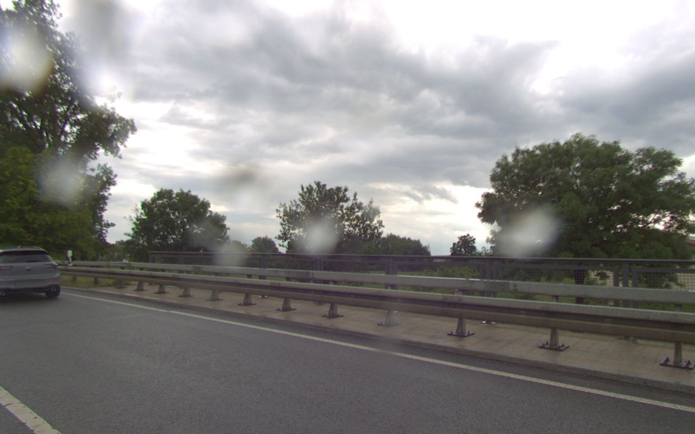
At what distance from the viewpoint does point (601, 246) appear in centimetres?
2214

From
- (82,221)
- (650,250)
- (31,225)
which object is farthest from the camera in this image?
(82,221)

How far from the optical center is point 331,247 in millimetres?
35403

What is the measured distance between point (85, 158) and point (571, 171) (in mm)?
53419

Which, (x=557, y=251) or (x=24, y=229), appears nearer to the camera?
(x=557, y=251)

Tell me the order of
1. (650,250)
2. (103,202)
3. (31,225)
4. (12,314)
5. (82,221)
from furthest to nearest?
(103,202), (82,221), (31,225), (650,250), (12,314)

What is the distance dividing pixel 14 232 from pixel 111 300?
85.7 ft

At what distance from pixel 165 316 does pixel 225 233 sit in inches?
1839

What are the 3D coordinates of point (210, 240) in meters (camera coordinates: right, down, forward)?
(-15.39, 2.59, 51.56)

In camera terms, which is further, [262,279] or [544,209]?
[544,209]

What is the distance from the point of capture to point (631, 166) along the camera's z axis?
2269cm

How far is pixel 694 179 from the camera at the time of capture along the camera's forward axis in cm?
2082

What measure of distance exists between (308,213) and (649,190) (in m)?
22.0

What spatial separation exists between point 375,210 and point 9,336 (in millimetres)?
30749

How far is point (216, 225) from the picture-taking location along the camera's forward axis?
5209cm

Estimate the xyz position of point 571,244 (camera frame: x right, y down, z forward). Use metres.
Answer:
(10.69, 1.31, 21.68)

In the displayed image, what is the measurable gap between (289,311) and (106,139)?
49094mm

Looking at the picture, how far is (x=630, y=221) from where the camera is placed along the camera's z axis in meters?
20.7

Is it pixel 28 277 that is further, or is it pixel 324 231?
pixel 324 231

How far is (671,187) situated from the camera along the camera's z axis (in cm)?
2092

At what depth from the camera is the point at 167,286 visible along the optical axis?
12.0 m

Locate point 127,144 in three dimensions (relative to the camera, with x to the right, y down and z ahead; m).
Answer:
(-25.04, -7.97, 52.81)

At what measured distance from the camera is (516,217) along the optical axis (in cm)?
2407
